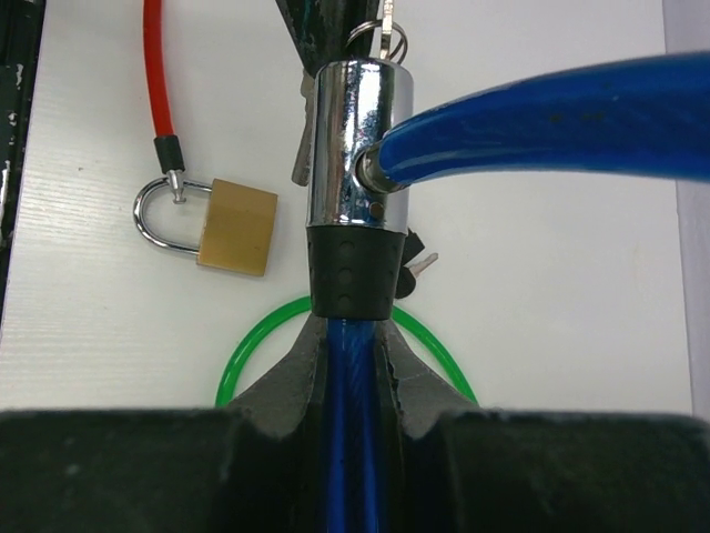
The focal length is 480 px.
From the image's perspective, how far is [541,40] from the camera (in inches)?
21.51

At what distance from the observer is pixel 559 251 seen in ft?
1.686

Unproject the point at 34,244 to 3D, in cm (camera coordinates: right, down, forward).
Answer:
(-21.3, -1.4, 31.9)

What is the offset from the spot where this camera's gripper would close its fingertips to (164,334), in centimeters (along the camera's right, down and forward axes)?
(-13.6, 3.2, 19.5)

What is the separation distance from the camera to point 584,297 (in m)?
0.520

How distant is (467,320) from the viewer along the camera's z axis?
17.81 inches

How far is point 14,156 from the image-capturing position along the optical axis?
0.321 metres

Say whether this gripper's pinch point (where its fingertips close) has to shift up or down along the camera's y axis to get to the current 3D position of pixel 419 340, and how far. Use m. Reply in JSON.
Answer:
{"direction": "down", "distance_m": 0.049}

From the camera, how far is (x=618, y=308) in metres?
0.541

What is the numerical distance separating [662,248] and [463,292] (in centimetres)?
31.3

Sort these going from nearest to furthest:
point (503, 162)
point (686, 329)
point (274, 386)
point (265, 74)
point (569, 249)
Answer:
point (503, 162), point (274, 386), point (265, 74), point (569, 249), point (686, 329)

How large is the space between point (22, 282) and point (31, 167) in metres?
0.078

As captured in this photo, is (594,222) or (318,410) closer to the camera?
(318,410)

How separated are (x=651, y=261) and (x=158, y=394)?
562 mm

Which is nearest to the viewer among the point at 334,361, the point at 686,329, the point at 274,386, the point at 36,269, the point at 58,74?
the point at 274,386

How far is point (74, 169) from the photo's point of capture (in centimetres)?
33.4

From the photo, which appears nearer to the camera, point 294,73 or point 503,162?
point 503,162

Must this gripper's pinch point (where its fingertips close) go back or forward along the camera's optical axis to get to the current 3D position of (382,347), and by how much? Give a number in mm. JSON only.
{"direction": "back", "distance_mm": 39}

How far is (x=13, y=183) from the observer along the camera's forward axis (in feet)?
1.045

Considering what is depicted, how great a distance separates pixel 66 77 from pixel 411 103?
0.325 metres

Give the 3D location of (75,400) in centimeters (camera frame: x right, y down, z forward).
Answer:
(-18.4, 8.8, 31.6)

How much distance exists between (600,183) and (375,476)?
55.8cm

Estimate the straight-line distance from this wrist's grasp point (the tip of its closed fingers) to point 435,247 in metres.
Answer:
0.310

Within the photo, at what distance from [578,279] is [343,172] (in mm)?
481

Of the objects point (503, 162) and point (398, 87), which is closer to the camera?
point (503, 162)

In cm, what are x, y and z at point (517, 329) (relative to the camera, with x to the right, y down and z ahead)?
(16.2, 6.3, 47.6)

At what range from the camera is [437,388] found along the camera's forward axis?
0.290 ft
